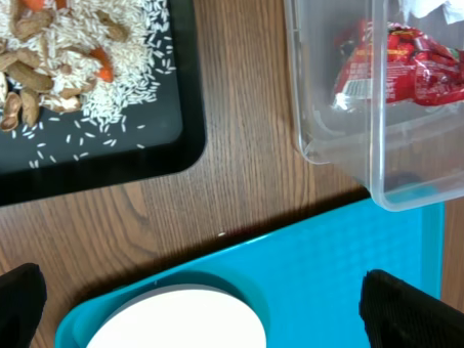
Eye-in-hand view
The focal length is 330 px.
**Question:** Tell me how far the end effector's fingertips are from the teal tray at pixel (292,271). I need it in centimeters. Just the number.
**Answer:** 28.0

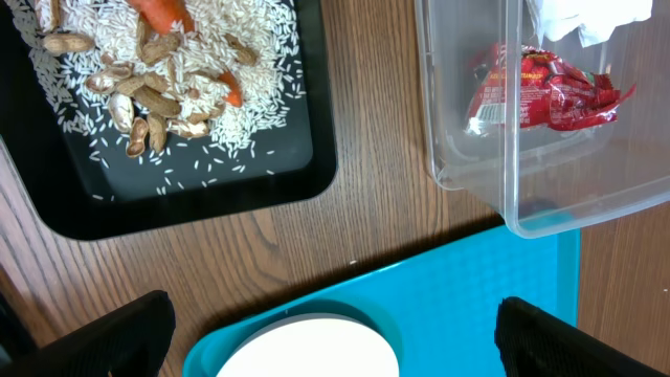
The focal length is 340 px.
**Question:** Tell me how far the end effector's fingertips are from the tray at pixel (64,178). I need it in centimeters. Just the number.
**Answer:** 22.7

